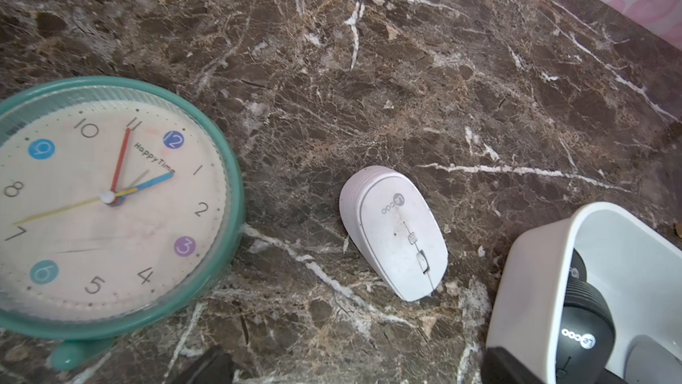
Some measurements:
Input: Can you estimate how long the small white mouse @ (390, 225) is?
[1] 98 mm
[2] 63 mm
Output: 1
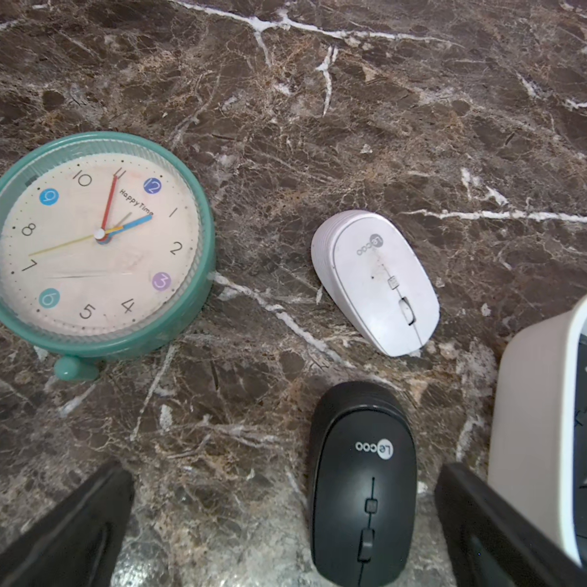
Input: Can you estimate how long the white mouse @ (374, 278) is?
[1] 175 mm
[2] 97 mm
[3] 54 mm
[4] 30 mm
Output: 2
